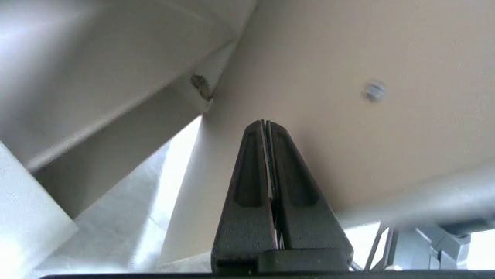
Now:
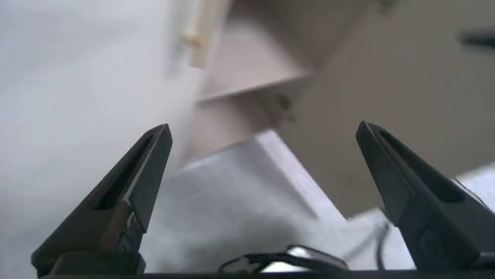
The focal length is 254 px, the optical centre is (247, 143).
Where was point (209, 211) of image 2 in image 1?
[130, 236]
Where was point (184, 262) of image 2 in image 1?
out of view
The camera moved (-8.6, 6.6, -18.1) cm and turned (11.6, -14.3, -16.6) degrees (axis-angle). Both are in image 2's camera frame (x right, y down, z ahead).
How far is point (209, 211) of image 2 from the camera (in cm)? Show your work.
In image 1: (130, 236)
Lens distortion: small
Without the rotation = (130, 236) rotated by (-11.6, 14.3, 16.6) degrees = (165, 257)
Shift in y = 257 - 211 = 46 px
Pixels from centre = 257 - 143 = 114 px
Depth = (focal length * move down - pixels from centre * move ahead) / shift = (254 * 6.6 - 114 * (-18.1)) / 46 = (1676.4 - (-2063.4)) / 46 = 3739.8 / 46 = 81.3 cm
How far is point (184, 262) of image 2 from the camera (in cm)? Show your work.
In image 1: out of view, so can't triangulate
Depth: about 72.5 cm
